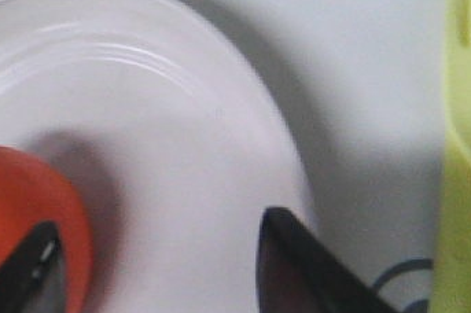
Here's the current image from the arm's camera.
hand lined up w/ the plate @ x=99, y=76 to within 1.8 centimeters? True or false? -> false
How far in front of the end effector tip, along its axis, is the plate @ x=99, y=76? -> 13.4 centimeters
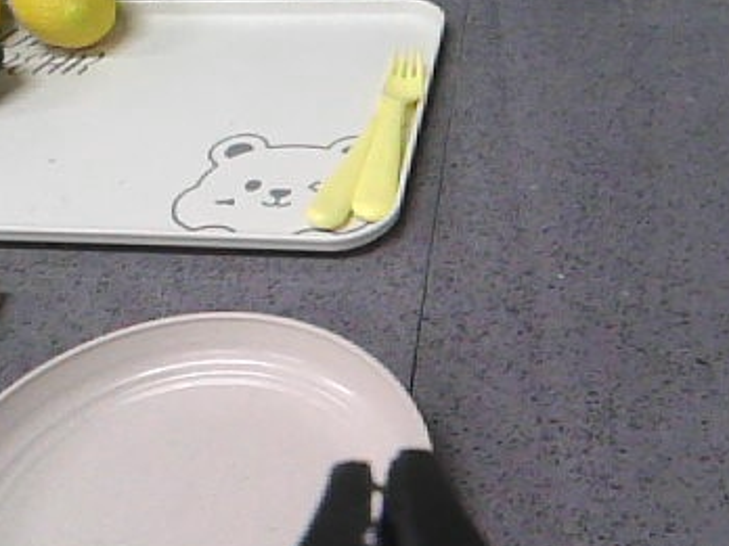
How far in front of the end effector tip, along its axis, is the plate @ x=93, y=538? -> 23.7 centimeters
